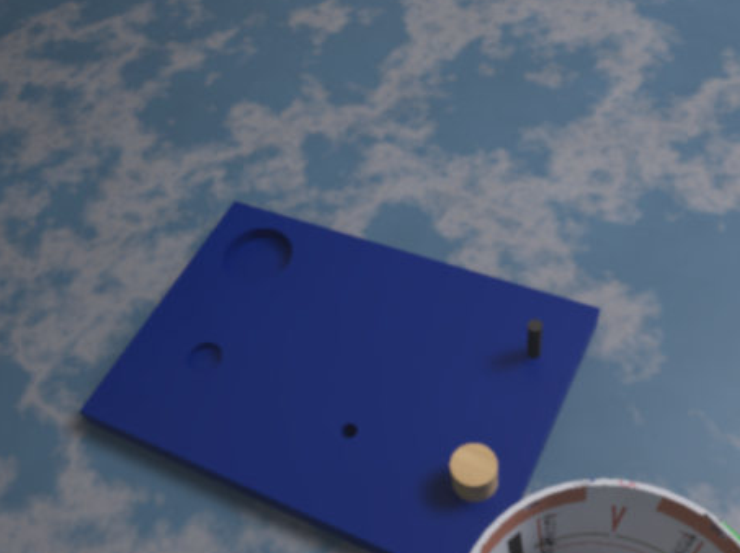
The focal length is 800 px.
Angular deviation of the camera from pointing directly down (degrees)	39
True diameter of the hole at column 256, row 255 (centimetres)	3
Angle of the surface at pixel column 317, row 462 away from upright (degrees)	90
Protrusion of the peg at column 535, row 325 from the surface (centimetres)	2
